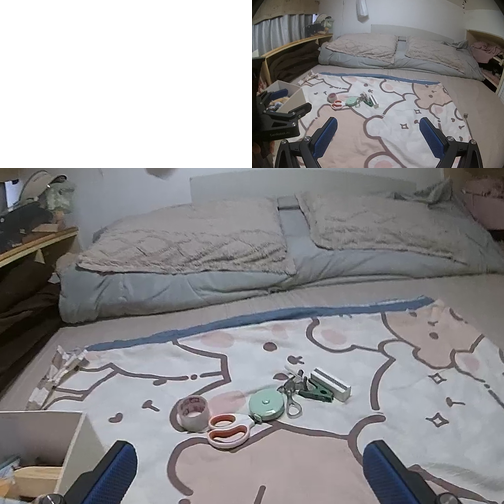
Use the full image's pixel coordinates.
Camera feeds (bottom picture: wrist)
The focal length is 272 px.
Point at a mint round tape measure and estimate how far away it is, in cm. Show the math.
Pixel: (267, 406)
Endpoints: (247, 408), (285, 402)
Size in the image = sqrt((285 - 247)**2 + (408 - 402)**2) = 38 px
Real size ~ 5.2 cm
Distance from the camera = focal length * real size / size in the image = 272 * 5.2 / 38 = 37.2 cm
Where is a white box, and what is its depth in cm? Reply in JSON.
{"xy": [83, 438], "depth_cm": 22.6}
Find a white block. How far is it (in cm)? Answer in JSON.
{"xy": [330, 385], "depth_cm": 37.8}
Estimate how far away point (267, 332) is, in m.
0.517
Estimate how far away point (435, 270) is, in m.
0.780
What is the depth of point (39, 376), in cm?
51.0
